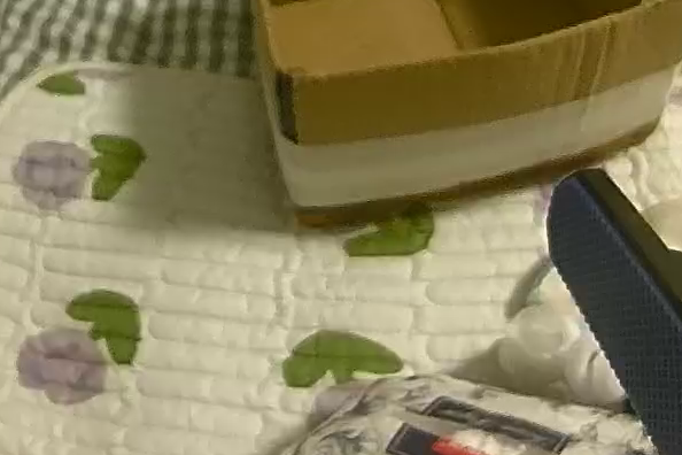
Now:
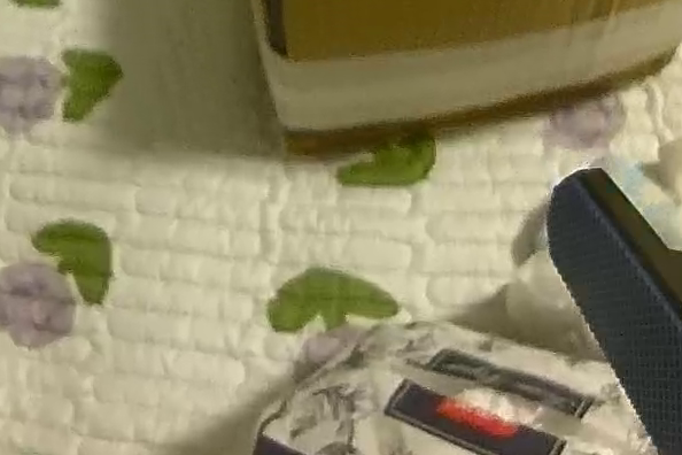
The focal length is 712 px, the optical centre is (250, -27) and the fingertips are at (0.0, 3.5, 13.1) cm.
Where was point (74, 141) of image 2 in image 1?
[102, 218]
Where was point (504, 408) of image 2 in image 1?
[491, 446]
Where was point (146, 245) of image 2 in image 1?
[171, 311]
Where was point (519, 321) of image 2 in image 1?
[510, 372]
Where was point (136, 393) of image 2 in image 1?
[164, 444]
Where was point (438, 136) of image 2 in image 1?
[436, 209]
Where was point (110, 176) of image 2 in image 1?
[137, 249]
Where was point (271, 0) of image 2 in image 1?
[282, 92]
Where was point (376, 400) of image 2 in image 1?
[379, 441]
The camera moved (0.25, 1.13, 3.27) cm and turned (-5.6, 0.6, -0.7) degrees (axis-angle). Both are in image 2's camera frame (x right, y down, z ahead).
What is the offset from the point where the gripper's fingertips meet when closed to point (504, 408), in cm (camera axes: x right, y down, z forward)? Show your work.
Match in image 1: (491, 446)
Lens distortion: too large to triangulate
Depth ≈ 16.4 cm
Right of the camera ≈ 7.2 cm
Down from the camera ≈ 12.3 cm
Offset = (right, down, depth) - fingertips = (7.2, 12.3, 16.4) - (0.0, 3.5, 13.1) = (7.2, 8.8, 3.3) cm
Would the fingertips close on that exact spot? no
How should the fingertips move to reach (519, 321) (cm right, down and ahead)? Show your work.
Match in image 1: (510, 372)
Lens distortion: too large to triangulate
Depth ≈ 23.7 cm
Right of the camera ≈ 10.4 cm
Down from the camera ≈ 13.4 cm
Offset = (right, down, depth) - fingertips = (10.4, 13.4, 23.7) - (0.0, 3.5, 13.1) = (10.4, 9.9, 10.6) cm
Would the fingertips close on that exact spot? no
